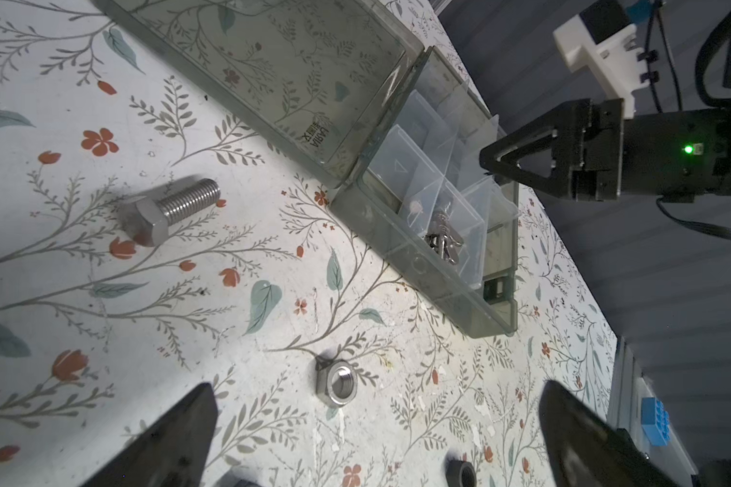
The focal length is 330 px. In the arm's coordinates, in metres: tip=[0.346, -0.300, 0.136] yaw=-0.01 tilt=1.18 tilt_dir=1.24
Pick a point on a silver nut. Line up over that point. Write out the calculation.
Silver nut: pixel (336, 378)
Going straight down, the gripper lands at: (235, 428)
Offset right in the image ~ 0.055 m
Offset up in the image ~ 0.026 m
Image right, in the arm's axes = (cos(yaw), sin(yaw)) = (cos(-0.01), sin(-0.01)) = (1.000, -0.010)
Image up, in the arm's axes = (-sin(yaw), cos(yaw)) = (0.010, 1.000)
Move = offset right * image right + offset up * image up = 0.055 * (1.000, -0.010) + 0.026 * (0.010, 1.000) = (0.055, 0.025) m
Target = tip + move = (0.346, -0.300) + (0.055, 0.025) = (0.401, -0.275) m
Length of the move = sqrt(0.055**2 + 0.025**2) = 0.060 m
Lined up to begin with (within 0.02 m)? 0.060 >= 0.02, so no
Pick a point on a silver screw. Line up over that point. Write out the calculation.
Silver screw: pixel (146, 217)
Going straight down, the gripper lands at: (235, 428)
Offset right in the image ~ -0.072 m
Offset up in the image ~ 0.080 m
Image right, in the arm's axes = (cos(yaw), sin(yaw)) = (cos(-0.01), sin(-0.01)) = (1.000, -0.010)
Image up, in the arm's axes = (-sin(yaw), cos(yaw)) = (0.010, 1.000)
Move = offset right * image right + offset up * image up = -0.072 * (1.000, -0.010) + 0.080 * (0.010, 1.000) = (-0.071, 0.081) m
Target = tip + move = (0.346, -0.300) + (-0.071, 0.081) = (0.275, -0.219) m
Length of the move = sqrt((-0.071)**2 + 0.081**2) = 0.108 m
Lined up to begin with (within 0.02 m)? 0.108 >= 0.02, so no
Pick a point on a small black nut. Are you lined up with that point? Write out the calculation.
Small black nut: pixel (459, 473)
Going straight down, the gripper lands at: (235, 428)
Offset right in the image ~ 0.166 m
Offset up in the image ~ -0.023 m
Image right, in the arm's axes = (cos(yaw), sin(yaw)) = (cos(-0.01), sin(-0.01)) = (1.000, -0.010)
Image up, in the arm's axes = (-sin(yaw), cos(yaw)) = (0.010, 1.000)
Move = offset right * image right + offset up * image up = 0.166 * (1.000, -0.010) + (-0.023) * (0.010, 1.000) = (0.166, -0.025) m
Target = tip + move = (0.346, -0.300) + (0.166, -0.025) = (0.512, -0.325) m
Length of the move = sqrt(0.166**2 + (-0.025)**2) = 0.168 m
Lined up (within 0.02 m)? 0.168 >= 0.02, so no
